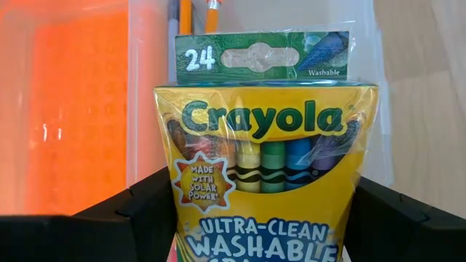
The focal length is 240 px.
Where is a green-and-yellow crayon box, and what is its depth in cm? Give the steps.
Pixel: (266, 139)
Edge pixels: (170, 171), (360, 171)
Span in pixels = 360 - 170 = 190 px
Real span ≈ 6.2 cm
Distance = focal length * real span / span in pixels = 240 * 6.2 / 190 = 7.8 cm
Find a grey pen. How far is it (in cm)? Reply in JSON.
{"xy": [175, 12], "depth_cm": 16.5}
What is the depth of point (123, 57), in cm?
18.3
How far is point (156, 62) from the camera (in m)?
0.16
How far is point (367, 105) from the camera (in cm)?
7.0
